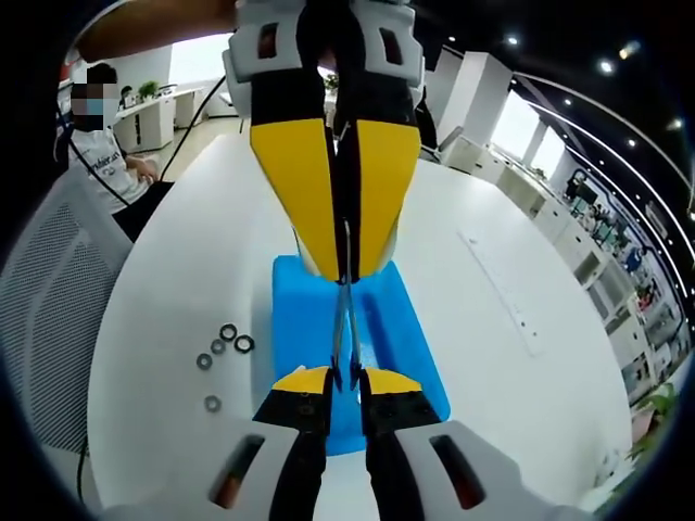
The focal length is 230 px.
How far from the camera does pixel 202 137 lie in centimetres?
236.7

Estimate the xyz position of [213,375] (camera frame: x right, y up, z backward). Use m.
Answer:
(-0.120, -0.096, -0.158)

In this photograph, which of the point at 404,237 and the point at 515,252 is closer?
the point at 404,237

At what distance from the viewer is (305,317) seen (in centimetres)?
22.3

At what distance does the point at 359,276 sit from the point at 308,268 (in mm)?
15

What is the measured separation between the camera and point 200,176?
36.5cm

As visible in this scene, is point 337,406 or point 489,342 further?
point 489,342

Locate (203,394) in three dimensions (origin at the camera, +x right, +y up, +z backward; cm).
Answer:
(-12.5, -11.0, -14.3)

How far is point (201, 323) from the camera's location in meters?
0.186

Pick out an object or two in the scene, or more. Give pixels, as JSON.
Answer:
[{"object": "thin tweezers", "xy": [345, 309]}]

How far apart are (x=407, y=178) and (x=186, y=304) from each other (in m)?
0.239

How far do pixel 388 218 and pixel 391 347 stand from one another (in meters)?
0.180

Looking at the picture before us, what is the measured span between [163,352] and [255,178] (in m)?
0.350

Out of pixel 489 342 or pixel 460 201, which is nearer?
pixel 489 342

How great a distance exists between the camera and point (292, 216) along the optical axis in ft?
0.192

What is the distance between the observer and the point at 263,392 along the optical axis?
163mm

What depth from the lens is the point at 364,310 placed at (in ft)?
0.809

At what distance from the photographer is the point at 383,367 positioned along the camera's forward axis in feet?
0.671
